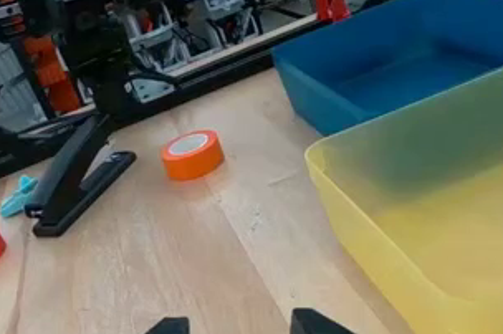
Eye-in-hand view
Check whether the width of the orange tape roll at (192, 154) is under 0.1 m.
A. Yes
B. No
A
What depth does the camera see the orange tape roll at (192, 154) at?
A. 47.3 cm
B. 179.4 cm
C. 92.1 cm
A
